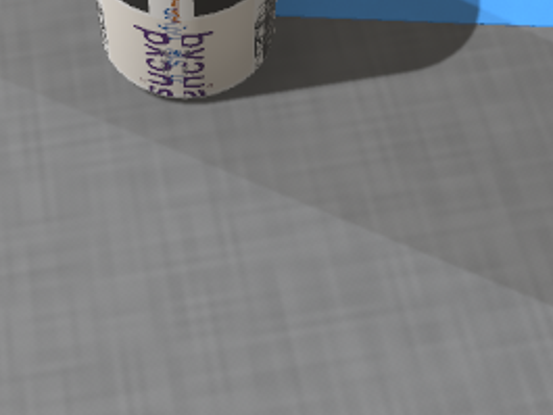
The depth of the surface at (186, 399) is 36.9 cm.
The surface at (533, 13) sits 44.5 cm from the camera.
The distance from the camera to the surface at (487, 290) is 39.1 cm.
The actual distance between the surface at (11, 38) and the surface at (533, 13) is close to 20.1 cm.
